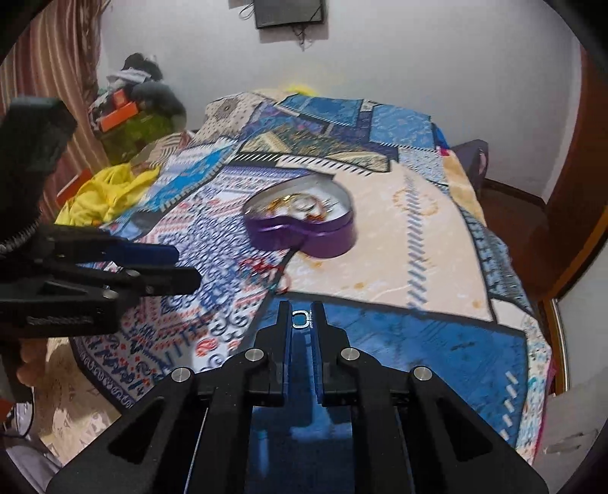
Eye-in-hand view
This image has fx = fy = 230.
Straight-line distance, the spot at column 112, row 154 to the spot at column 417, row 128? (Unit: cm) 190.6 cm
From the viewpoint of this shot, is the spot at column 424, row 227 under 10 cm away? Reply YES or NO. NO
Distance from the spot at column 229, row 362 to the spot at column 298, row 80? (Unit: cm) 151.3 cm
